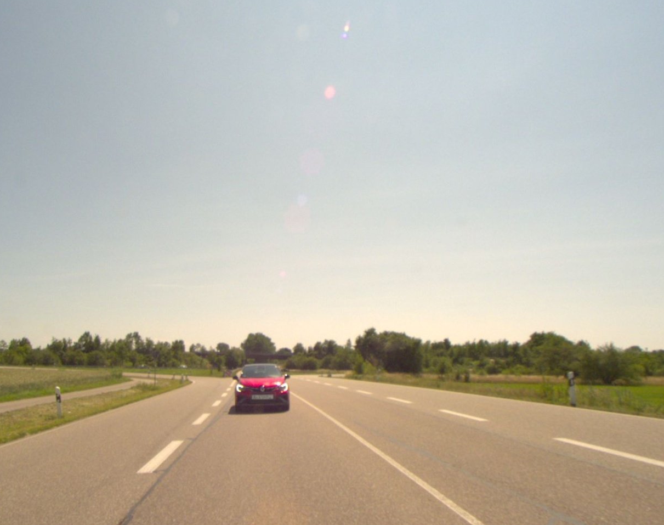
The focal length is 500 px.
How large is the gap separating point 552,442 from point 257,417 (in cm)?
818

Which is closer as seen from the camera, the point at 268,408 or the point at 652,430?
the point at 652,430

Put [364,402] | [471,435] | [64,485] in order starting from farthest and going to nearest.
1. [364,402]
2. [471,435]
3. [64,485]

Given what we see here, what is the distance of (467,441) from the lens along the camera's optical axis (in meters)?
9.89

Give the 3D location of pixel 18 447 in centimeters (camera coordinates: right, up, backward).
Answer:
(-682, -390, -944)

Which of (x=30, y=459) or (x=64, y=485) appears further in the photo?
(x=30, y=459)

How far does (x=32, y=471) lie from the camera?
7.13 meters

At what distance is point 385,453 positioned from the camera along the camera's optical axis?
28.4ft

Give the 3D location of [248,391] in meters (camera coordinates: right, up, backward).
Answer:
(-2.73, -4.08, -15.40)

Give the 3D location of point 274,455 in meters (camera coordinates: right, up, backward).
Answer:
(-1.03, -3.42, -8.42)

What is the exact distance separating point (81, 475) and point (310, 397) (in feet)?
53.3

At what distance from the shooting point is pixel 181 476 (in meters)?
6.80

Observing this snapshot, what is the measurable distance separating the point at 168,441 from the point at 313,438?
3.23 meters

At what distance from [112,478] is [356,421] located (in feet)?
25.6

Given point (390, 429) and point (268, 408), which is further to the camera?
point (268, 408)

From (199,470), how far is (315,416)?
776cm

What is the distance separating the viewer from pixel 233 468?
7.40 meters

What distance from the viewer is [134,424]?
1332cm

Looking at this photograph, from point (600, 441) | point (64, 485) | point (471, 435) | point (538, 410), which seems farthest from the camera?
point (538, 410)

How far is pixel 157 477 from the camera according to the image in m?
6.73

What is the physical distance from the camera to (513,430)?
11316 mm

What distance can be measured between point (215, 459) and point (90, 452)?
286cm

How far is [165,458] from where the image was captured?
812cm
